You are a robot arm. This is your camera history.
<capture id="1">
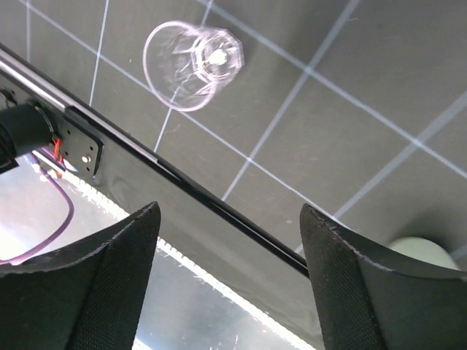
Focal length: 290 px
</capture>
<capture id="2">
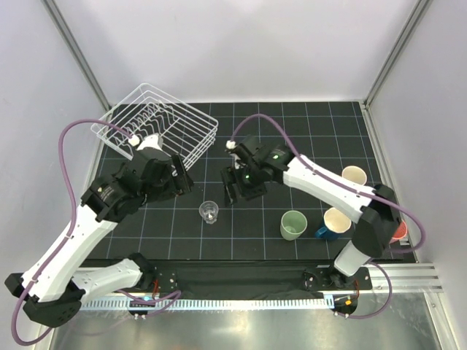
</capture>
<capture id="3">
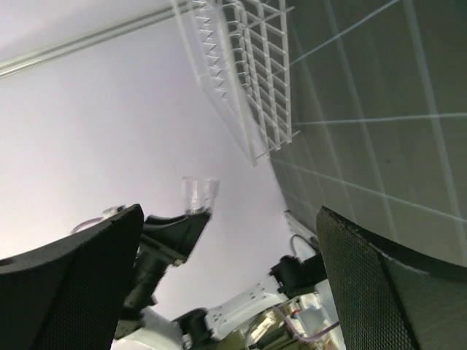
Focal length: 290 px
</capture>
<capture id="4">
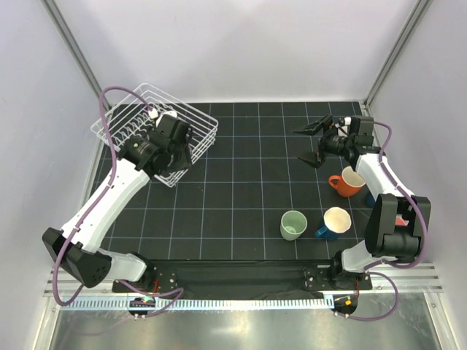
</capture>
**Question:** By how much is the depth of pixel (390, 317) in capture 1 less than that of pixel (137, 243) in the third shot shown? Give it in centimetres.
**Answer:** 7.3 centimeters

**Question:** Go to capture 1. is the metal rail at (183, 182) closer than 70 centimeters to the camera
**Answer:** Yes

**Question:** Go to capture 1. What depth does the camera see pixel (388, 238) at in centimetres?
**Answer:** Approximately 28.6 centimeters

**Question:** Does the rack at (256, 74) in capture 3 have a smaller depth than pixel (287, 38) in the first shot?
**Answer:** No

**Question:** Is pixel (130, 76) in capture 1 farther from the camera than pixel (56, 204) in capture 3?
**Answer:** No

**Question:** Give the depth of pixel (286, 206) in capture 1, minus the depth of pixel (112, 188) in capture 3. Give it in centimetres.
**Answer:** -57.1 centimeters

